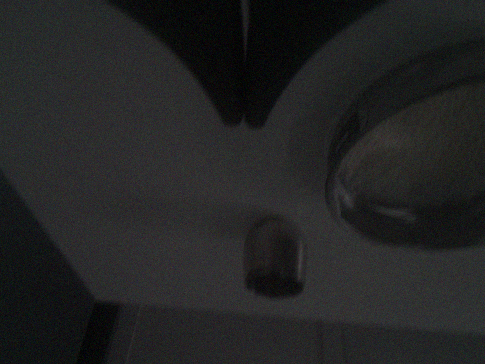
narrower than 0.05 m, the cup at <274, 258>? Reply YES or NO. NO.
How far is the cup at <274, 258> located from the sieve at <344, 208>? 0.091 m.
